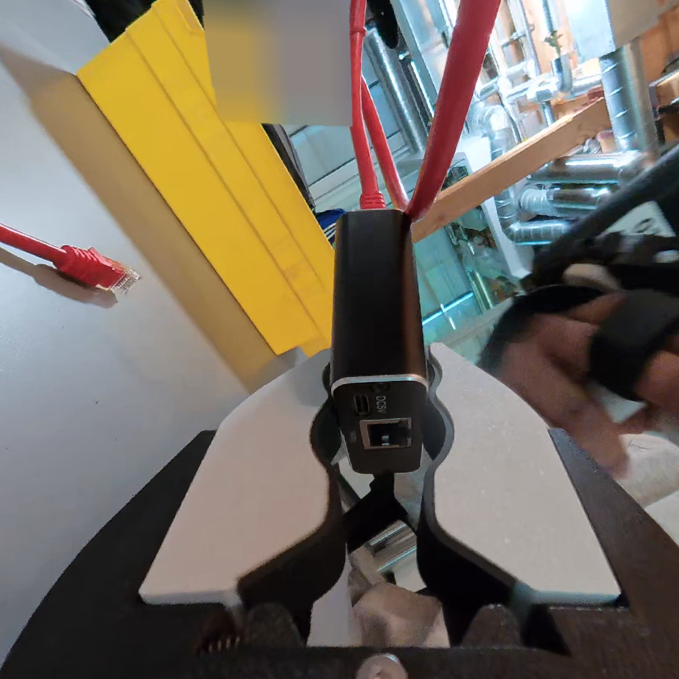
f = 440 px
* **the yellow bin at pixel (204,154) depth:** 39 centimeters
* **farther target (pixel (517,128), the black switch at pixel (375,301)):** pixel (517,128)
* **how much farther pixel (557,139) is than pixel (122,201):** 256 centimeters
